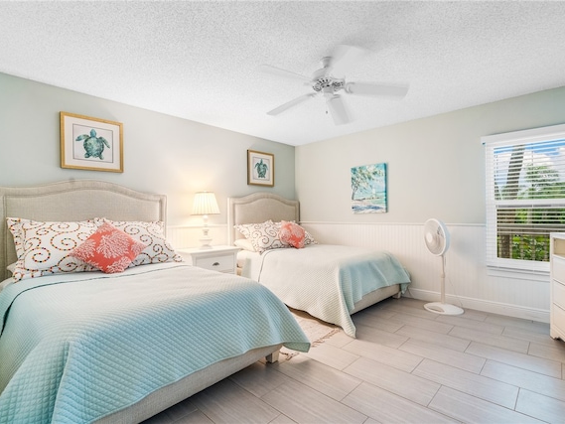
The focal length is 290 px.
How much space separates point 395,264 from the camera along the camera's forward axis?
139 inches

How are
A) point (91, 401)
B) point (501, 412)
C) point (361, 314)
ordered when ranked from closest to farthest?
point (91, 401) < point (501, 412) < point (361, 314)

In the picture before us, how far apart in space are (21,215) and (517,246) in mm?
4696

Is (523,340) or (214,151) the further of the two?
(214,151)

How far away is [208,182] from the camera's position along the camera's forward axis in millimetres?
3937

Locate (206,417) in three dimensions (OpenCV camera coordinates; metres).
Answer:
(-0.41, 1.11, 1.61)

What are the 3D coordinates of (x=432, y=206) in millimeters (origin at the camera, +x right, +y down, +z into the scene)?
(1840, -73, 3521)

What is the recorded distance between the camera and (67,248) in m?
2.28

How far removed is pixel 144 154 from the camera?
335cm

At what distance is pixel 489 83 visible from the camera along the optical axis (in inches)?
103

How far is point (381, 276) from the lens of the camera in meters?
3.21

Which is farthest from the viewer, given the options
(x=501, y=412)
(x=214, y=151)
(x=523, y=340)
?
(x=214, y=151)

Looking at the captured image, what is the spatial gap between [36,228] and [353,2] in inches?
107

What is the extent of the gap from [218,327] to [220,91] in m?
2.15

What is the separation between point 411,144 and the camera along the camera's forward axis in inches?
145

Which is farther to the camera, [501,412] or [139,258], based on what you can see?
[139,258]

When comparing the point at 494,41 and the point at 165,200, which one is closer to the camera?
the point at 494,41

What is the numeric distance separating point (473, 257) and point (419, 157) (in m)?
1.34

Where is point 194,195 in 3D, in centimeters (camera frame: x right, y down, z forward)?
(-111, -21, 378)

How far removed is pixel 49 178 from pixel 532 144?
15.3 feet

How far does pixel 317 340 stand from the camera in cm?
253

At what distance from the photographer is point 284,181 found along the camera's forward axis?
4.92 metres

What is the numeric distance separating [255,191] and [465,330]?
3.15 m
